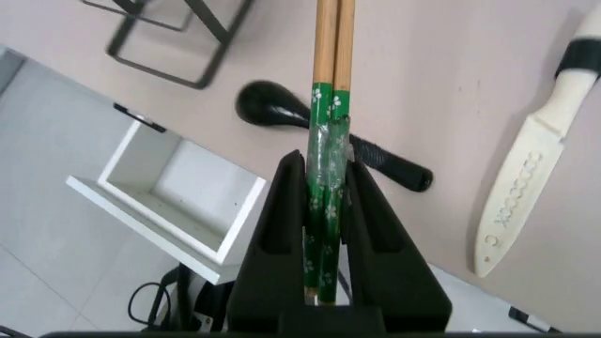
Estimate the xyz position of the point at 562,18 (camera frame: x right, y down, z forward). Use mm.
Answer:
(196, -113, 227)

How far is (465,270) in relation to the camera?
199mm

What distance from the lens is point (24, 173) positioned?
1.261 metres

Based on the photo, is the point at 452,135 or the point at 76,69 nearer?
the point at 452,135

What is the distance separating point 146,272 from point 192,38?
0.982m

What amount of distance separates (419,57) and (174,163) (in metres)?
0.626

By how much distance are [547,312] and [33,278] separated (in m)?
1.522

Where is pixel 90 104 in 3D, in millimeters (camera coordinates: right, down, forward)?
(-855, -271, 1261)

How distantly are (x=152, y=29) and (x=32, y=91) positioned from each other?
4.885 ft

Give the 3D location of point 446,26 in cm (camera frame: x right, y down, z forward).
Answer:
(11.8, -11.4, 24.2)

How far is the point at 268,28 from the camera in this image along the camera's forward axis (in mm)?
274

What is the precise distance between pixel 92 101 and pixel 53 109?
19.2cm

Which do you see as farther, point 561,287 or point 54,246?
point 54,246

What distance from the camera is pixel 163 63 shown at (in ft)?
0.931

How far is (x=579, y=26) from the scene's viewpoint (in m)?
0.214

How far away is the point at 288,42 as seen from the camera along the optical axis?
0.873ft

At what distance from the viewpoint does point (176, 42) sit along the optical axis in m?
0.287

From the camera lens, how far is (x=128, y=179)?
653 mm

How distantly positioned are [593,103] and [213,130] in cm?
27.8

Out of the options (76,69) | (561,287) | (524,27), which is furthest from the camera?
(76,69)

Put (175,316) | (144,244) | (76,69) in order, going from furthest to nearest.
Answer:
(144,244) → (175,316) → (76,69)

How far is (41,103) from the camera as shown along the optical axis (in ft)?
4.341

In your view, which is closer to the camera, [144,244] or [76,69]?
[76,69]
